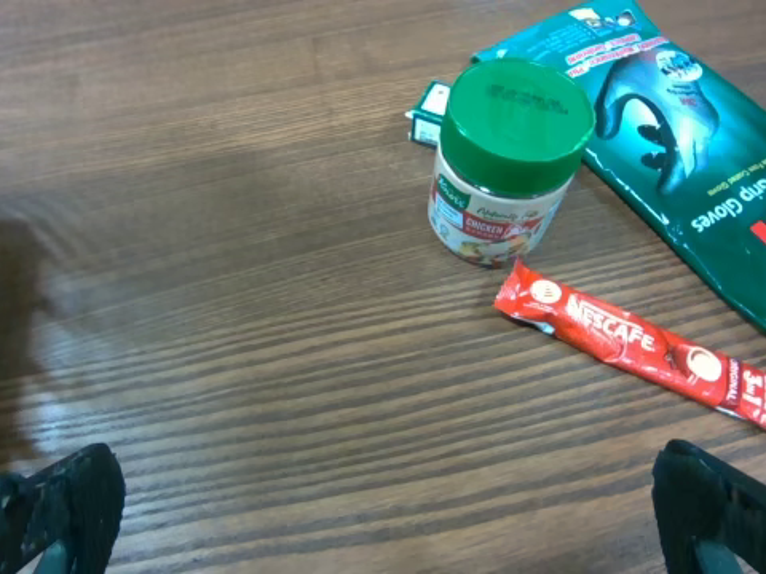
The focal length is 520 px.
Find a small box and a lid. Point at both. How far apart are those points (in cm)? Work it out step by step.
Small box: at (426, 114), depth ≈ 30.7 cm
Lid: at (519, 121), depth ≈ 22.3 cm
Gap across the image ≈ 4.7 cm
Depth gap = 30.7 - 22.3 = 8.4 cm
Straight-line distance = sqrt(gap across the image^2 + depth gap^2) = sqrt(4.7^2 + 8.4^2) = 9.6 cm
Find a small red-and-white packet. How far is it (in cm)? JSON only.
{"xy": [621, 340], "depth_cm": 25.2}
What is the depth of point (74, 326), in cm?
25.9
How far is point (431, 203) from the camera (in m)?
0.28
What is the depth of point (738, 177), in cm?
30.2
